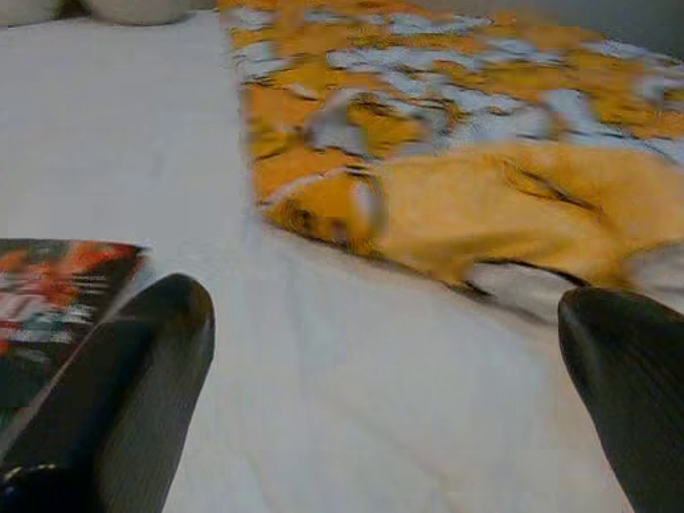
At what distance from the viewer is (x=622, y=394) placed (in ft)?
0.269

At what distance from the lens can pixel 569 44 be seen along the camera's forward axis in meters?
0.963

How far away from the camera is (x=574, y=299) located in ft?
0.325

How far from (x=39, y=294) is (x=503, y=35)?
3.081 ft

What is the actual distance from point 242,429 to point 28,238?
0.774ft

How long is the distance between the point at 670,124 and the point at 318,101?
0.419 meters

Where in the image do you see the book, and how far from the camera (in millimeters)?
[3,325], 292 millimeters

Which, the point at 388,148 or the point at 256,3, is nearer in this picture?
the point at 388,148

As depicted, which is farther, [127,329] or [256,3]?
[256,3]

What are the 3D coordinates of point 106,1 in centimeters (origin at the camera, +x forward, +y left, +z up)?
(91.5, 40.3, 43.6)

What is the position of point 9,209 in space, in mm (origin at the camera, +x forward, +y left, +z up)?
(421, 261, 37)

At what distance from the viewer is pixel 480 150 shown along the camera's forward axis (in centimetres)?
44.0

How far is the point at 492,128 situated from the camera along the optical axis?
22.80 inches

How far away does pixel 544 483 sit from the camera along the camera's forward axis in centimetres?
25.2

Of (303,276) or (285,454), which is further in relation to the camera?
(303,276)

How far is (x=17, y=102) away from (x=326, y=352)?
1.734 feet

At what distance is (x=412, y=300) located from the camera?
1.147ft

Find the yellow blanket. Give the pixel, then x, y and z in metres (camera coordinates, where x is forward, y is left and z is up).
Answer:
(519, 206), at (0.383, -0.127, 0.035)

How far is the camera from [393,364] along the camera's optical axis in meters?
0.305
